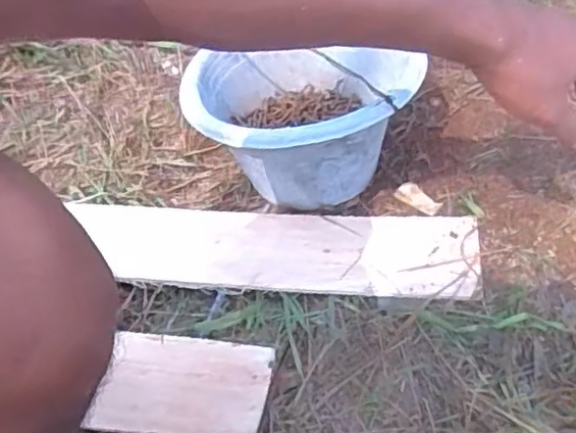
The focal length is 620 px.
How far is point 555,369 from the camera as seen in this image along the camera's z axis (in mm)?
596

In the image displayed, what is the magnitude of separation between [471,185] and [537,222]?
0.278 ft

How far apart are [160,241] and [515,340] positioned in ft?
1.283

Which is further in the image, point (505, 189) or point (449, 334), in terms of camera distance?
point (505, 189)

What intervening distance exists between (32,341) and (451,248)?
1.743 ft

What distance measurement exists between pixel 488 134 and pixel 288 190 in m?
0.273

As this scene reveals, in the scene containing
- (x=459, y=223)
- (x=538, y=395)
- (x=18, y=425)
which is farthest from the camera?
(x=459, y=223)

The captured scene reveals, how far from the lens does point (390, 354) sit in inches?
24.66

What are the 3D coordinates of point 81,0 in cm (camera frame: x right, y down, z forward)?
(-9.7, -10.1, 29.4)

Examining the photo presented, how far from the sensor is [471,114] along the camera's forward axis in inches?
31.79

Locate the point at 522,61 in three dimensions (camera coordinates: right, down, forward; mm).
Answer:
(148, -98, 392)

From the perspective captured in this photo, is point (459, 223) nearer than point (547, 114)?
No

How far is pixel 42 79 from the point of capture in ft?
3.055

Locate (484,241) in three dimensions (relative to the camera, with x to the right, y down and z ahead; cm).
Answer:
(21.4, 2.7, 67.4)

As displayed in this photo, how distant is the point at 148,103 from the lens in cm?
90.2

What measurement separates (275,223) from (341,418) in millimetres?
227

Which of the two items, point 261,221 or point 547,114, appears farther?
point 261,221

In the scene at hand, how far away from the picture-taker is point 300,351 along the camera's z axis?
0.643 meters

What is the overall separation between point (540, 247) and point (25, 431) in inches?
21.95

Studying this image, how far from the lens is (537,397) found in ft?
1.897

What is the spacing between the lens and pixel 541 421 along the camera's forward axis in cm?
56.6

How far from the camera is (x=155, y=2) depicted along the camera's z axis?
1.008 ft

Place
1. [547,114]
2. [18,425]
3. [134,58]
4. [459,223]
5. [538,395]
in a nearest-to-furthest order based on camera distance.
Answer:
[18,425] → [547,114] → [538,395] → [459,223] → [134,58]
